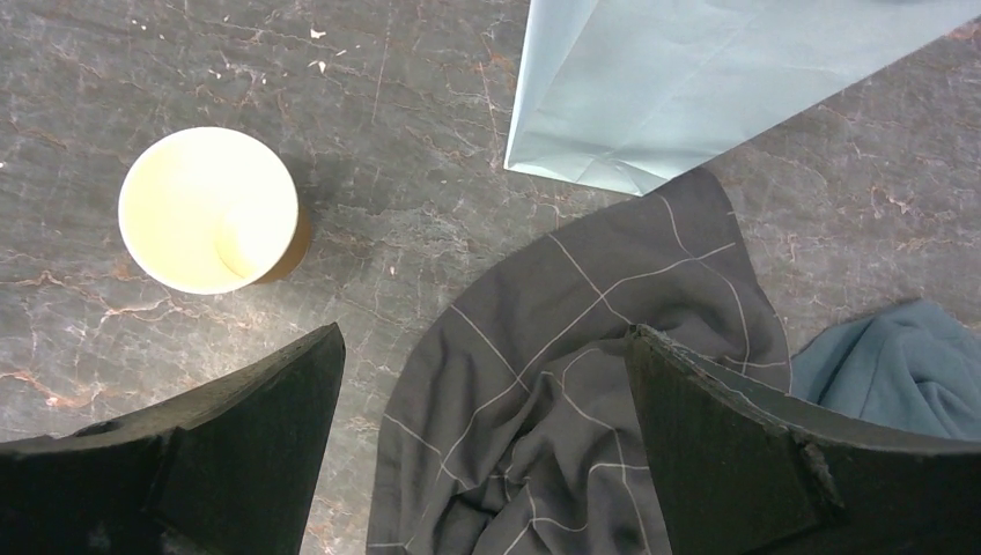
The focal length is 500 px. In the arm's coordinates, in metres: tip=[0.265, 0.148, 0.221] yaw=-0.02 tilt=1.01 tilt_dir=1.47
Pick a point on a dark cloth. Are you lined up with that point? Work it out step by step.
Dark cloth: pixel (580, 405)
Spot straight below the gripper: (450, 337)
Error right in the picture ≈ 0.076 m
Error up in the picture ≈ -0.040 m
Picture right, in the arm's axes = (cos(yaw), sin(yaw)) = (cos(-0.02), sin(-0.02)) = (1.000, -0.020)
Picture up, in the arm's axes = (-sin(yaw), cos(yaw)) = (0.020, 1.000)
Move = error right × picture right + error up × picture up = 0.076 × (1.000, -0.020) + (-0.040) × (0.020, 1.000) = (0.075, -0.042) m
Goal = tip + move = (0.265, 0.148) + (0.075, -0.042) = (0.340, 0.106) m
Length of the move = √(0.075² + (-0.042)²) = 0.086 m
Lined up (within 0.02 m)? 0.086 ≥ 0.02, so no
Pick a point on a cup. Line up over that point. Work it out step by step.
Cup: pixel (209, 208)
Spot straight below the gripper: (450, 337)
Error right in the picture ≈ -0.156 m
Error up in the picture ≈ 0.081 m
Picture right, in the arm's axes = (cos(yaw), sin(yaw)) = (cos(-0.02), sin(-0.02)) = (1.000, -0.020)
Picture up, in the arm's axes = (-sin(yaw), cos(yaw)) = (0.020, 1.000)
Move = error right × picture right + error up × picture up = -0.156 × (1.000, -0.020) + 0.081 × (0.020, 1.000) = (-0.154, 0.084) m
Goal = tip + move = (0.265, 0.148) + (-0.154, 0.084) = (0.111, 0.232) m
Length of the move = √((-0.154)² + 0.084²) = 0.175 m
Lined up already (within 0.02 m)? 0.175 ≥ 0.02, so no
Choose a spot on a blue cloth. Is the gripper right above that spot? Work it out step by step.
Blue cloth: pixel (891, 360)
Spot straight below the gripper: (450, 337)
Error right in the picture ≈ 0.310 m
Error up in the picture ≈ -0.016 m
Picture right, in the arm's axes = (cos(yaw), sin(yaw)) = (cos(-0.02), sin(-0.02)) = (1.000, -0.020)
Picture up, in the arm's axes = (-sin(yaw), cos(yaw)) = (0.020, 1.000)
Move = error right × picture right + error up × picture up = 0.310 × (1.000, -0.020) + (-0.016) × (0.020, 1.000) = (0.310, -0.022) m
Goal = tip + move = (0.265, 0.148) + (0.310, -0.022) = (0.575, 0.126) m
Length of the move = √(0.310² + (-0.022)²) = 0.311 m
Lined up (within 0.02 m)? 0.311 ≥ 0.02, so no
